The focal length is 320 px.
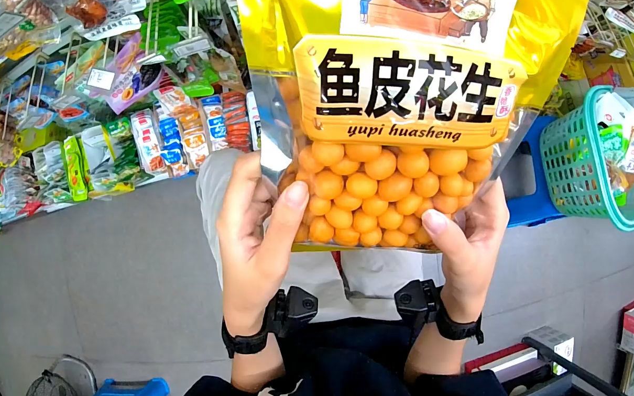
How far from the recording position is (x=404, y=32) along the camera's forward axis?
0.391 feet

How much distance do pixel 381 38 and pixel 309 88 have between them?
0.039m

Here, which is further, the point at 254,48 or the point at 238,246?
the point at 238,246

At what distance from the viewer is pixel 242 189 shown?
7.47 inches

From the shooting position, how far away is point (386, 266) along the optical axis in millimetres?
539

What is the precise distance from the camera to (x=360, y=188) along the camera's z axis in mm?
179

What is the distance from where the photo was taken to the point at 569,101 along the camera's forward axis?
2.823 feet

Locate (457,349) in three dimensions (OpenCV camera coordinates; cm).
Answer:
(16.3, 17.0, 31.6)

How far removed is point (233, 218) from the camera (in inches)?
7.71

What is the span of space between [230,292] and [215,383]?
202 mm

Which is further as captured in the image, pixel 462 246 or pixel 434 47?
pixel 462 246

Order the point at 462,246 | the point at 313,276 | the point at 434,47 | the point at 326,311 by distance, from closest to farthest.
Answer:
the point at 434,47
the point at 462,246
the point at 326,311
the point at 313,276

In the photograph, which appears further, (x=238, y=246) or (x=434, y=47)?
(x=238, y=246)

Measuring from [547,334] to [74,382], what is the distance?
2.282 m

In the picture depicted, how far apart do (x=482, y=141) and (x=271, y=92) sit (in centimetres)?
11.1

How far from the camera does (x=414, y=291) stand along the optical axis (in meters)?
0.293

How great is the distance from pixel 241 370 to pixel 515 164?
1.180m

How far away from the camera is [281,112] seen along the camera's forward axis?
16.0 cm

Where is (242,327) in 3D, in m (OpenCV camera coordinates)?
(-0.064, 0.109, 0.253)

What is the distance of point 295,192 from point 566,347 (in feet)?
4.415

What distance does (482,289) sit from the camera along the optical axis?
9.28 inches

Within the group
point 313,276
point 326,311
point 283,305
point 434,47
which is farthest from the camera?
point 313,276

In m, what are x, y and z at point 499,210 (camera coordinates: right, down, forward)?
(0.129, 0.006, 0.203)
